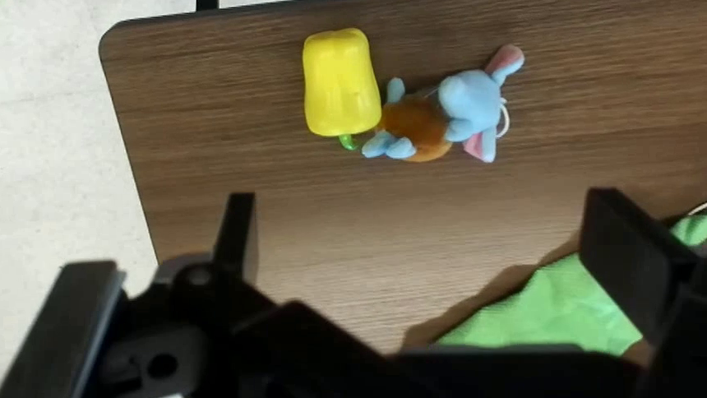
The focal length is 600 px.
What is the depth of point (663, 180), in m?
0.40
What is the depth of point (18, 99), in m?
1.10
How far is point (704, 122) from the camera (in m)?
0.38
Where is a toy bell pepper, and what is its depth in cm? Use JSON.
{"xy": [344, 108], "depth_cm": 30.0}
